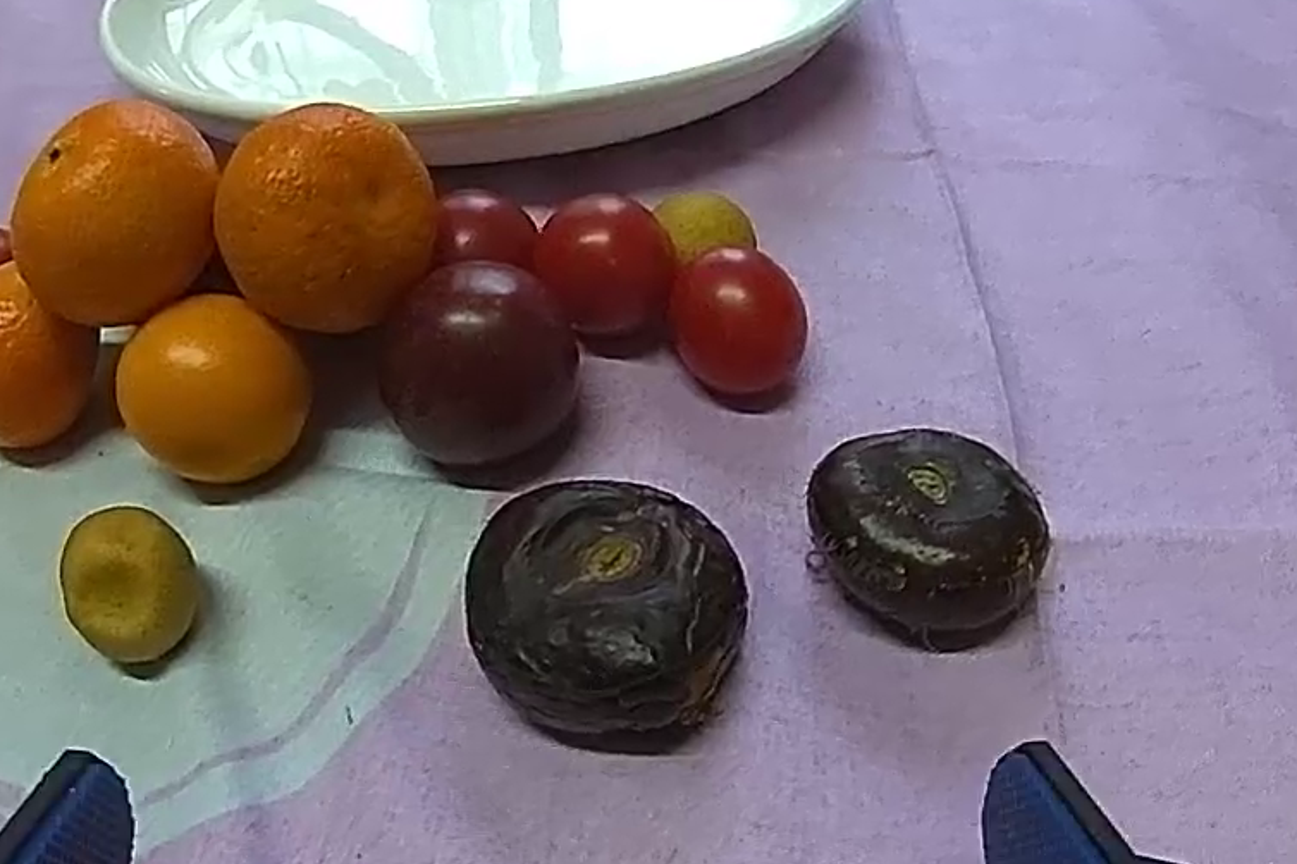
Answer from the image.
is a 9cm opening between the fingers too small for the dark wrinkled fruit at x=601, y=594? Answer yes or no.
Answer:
no
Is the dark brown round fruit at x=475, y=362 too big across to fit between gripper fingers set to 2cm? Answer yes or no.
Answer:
yes
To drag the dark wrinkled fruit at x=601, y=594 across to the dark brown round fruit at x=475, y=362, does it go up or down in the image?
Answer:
up
